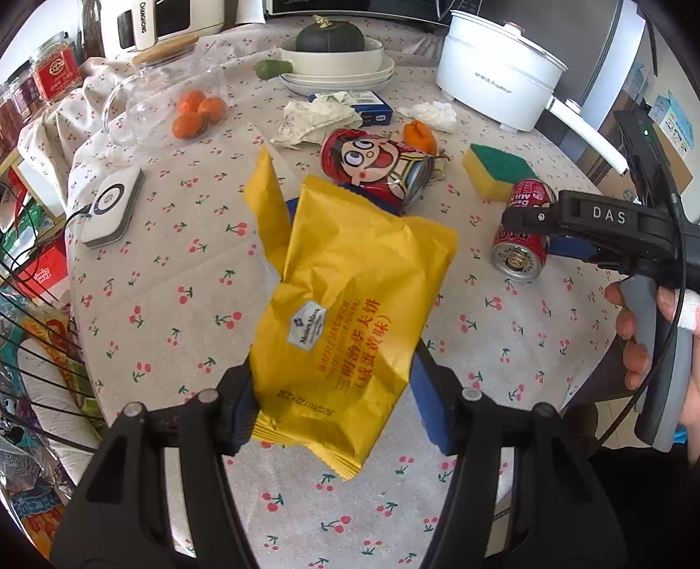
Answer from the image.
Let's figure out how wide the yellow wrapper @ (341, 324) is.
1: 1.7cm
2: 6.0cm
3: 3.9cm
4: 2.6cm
2
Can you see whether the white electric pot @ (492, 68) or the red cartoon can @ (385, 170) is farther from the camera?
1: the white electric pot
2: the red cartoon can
1
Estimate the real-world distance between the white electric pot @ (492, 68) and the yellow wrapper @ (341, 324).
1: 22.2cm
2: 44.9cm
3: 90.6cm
2
